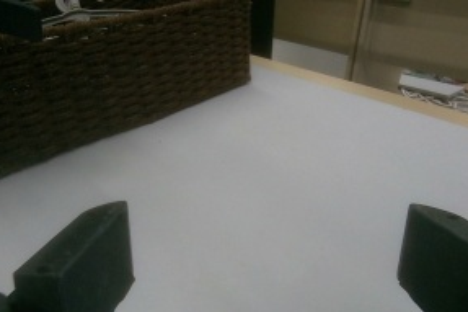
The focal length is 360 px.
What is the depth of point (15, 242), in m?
0.27
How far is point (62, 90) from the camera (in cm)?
35.0
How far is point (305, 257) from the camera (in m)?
0.25
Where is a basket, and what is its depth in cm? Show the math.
Position in the image: (119, 69)
Endpoints: (68, 23), (109, 135)
Size in pixels = √((109 − 68)² + (135 − 23)²) = 119 px
Physical size ≈ 11.7 cm
Distance = focal length × physical size / size in pixels = 360 × 11.7 / 119 = 35.4 cm
